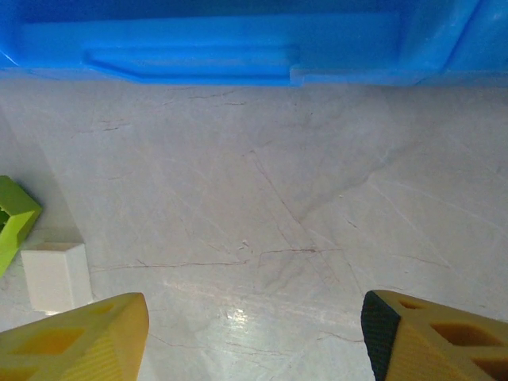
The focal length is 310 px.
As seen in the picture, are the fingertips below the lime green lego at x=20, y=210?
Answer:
yes
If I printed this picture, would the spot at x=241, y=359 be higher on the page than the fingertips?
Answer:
no
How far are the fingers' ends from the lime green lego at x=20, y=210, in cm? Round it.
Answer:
16 centimetres
